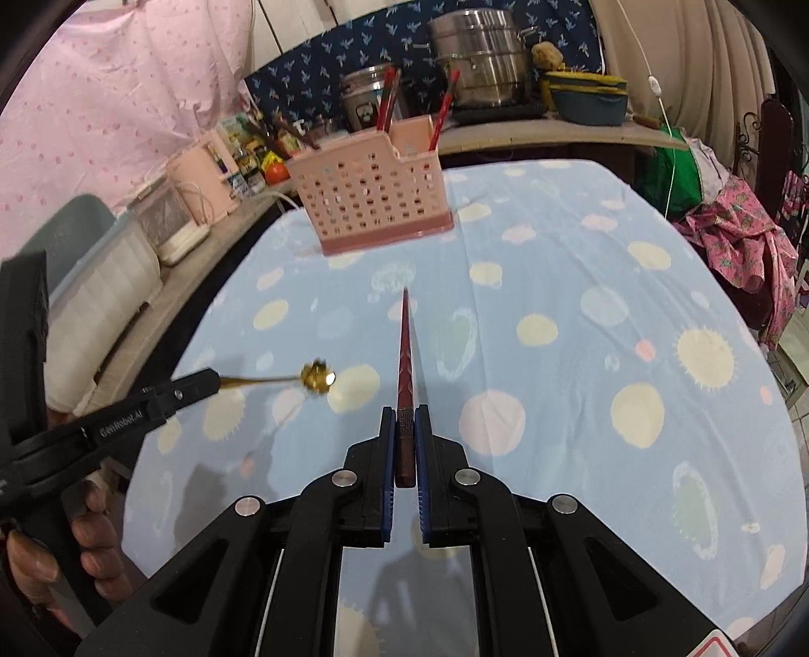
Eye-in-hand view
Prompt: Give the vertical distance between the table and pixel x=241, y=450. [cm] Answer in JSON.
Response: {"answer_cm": 0.0}

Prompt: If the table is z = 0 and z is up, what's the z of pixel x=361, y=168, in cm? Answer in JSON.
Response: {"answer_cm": 10.3}

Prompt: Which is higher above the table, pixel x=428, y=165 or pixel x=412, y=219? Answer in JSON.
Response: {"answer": "pixel x=428, y=165"}

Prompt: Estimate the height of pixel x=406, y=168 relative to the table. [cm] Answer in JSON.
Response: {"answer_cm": 8.8}

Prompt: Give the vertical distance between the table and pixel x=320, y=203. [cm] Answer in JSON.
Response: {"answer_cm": 7.4}

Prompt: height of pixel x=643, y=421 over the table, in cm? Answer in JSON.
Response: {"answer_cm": 0.0}

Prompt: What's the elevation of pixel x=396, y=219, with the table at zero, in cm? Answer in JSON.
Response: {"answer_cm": 2.6}

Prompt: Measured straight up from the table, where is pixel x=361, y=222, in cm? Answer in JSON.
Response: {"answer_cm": 3.3}

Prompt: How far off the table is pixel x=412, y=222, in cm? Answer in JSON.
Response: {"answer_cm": 1.7}

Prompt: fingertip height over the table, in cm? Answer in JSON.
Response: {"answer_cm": 7.7}

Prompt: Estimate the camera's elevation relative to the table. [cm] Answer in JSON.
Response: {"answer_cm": 19.3}

